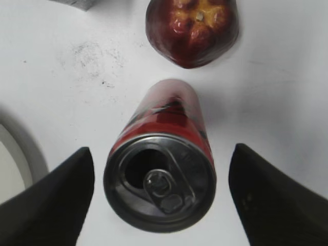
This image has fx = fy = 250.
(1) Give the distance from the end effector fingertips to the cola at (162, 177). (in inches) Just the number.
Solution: 0.2
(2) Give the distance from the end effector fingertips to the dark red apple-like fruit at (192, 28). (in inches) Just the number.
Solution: 3.6
